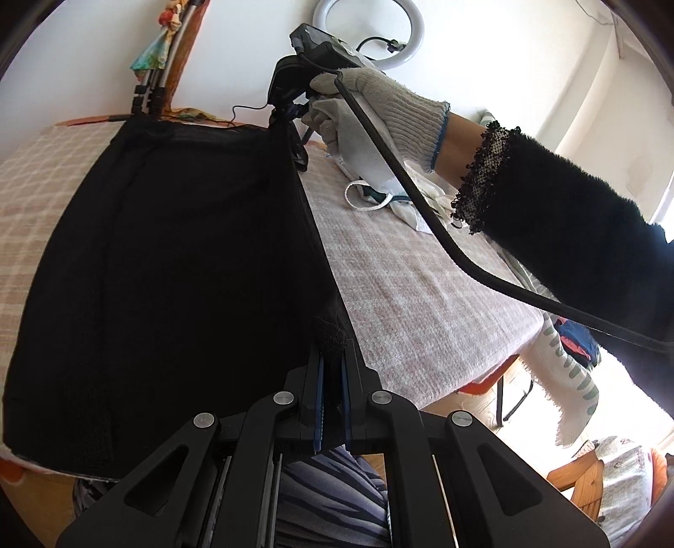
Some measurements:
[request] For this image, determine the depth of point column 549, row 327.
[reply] It's 54.3 cm away.
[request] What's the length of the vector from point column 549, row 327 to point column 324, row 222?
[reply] The distance is about 70.3 cm.
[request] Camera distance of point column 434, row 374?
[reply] I'd say 21.7 cm.
